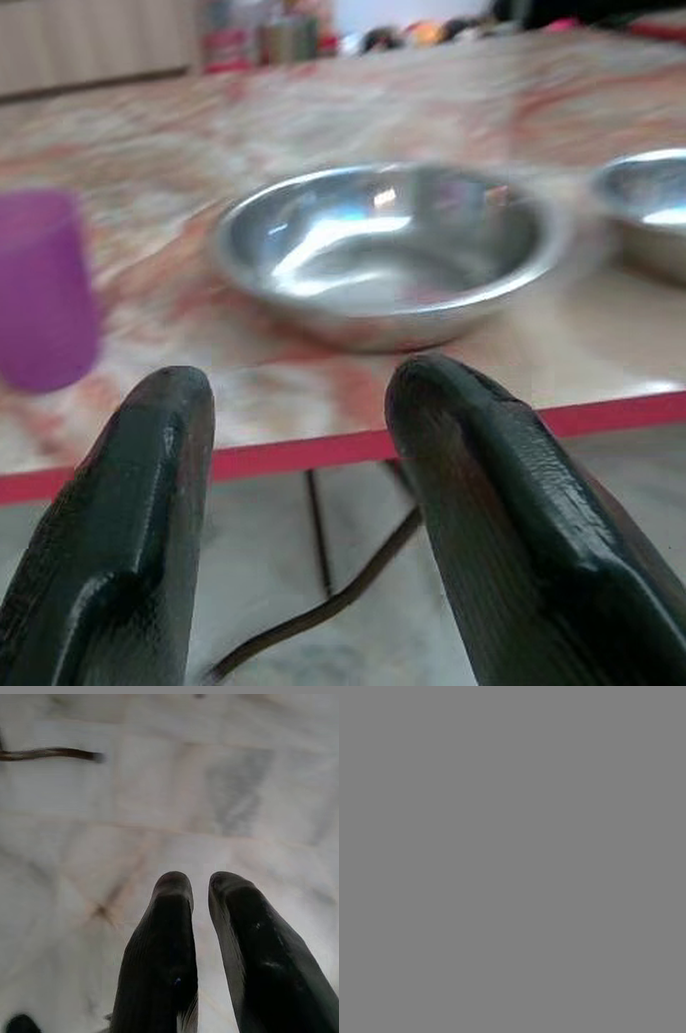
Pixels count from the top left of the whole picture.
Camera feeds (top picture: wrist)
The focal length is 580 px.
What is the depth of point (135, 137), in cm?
66.8
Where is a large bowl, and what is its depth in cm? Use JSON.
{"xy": [392, 252], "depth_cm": 33.2}
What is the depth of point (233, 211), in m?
0.322
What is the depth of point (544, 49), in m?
0.833
